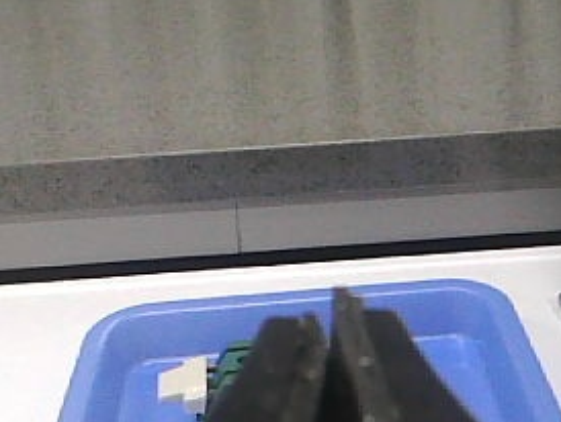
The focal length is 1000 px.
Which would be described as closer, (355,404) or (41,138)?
(355,404)

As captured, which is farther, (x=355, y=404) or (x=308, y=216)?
(x=308, y=216)

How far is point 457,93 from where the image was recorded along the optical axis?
798 millimetres

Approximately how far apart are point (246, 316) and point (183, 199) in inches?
4.92

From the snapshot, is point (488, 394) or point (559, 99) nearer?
point (488, 394)

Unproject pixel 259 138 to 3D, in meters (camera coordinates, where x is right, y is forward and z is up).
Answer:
(-0.016, 0.735, 0.053)

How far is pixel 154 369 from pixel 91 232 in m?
0.151

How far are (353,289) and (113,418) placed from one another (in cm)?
17.4

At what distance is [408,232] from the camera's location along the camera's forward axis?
0.758 meters

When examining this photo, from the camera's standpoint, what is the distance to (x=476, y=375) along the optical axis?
24.05 inches

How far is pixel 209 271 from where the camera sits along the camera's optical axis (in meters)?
0.757

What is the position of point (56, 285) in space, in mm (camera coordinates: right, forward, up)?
(-163, 747, -54)

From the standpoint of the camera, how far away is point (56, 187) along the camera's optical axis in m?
0.728

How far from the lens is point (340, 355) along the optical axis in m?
0.109

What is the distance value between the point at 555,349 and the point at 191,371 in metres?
0.235

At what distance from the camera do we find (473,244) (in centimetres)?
76.2

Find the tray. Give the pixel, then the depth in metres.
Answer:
(111, 380), 0.614 metres

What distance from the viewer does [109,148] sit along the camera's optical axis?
736 millimetres
